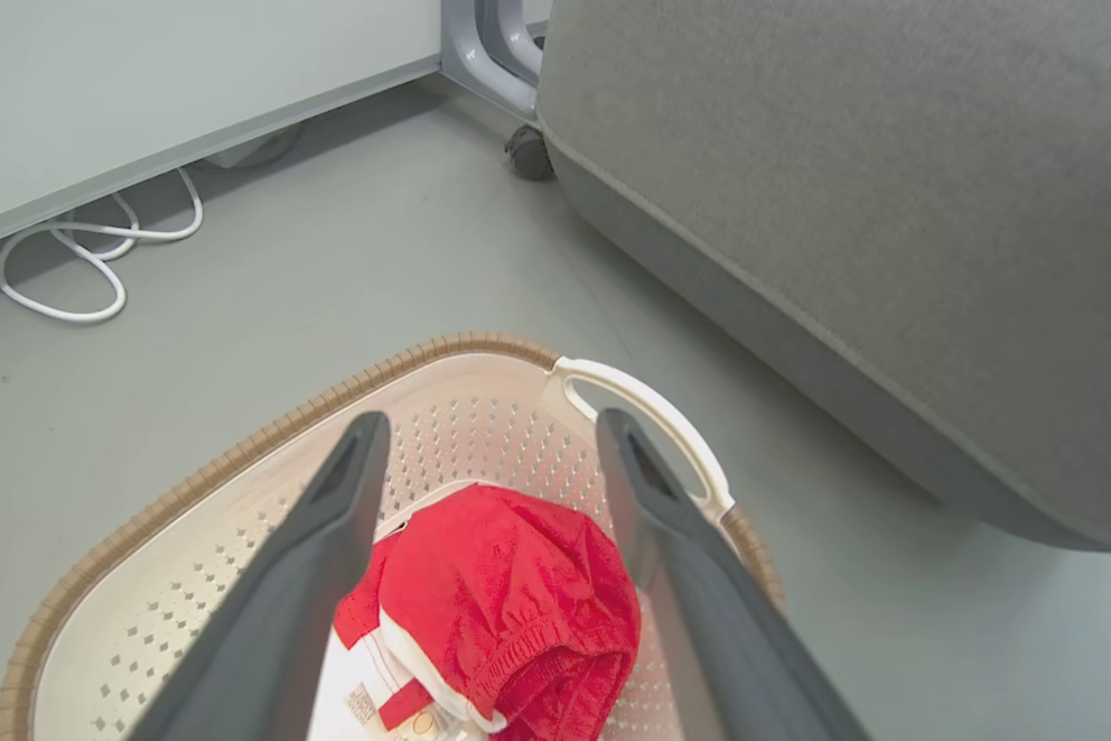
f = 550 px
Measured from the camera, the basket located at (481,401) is 33.2 centimetres away.
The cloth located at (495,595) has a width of 15.4 centimetres.
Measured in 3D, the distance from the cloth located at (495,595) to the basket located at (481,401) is 11.1 centimetres.
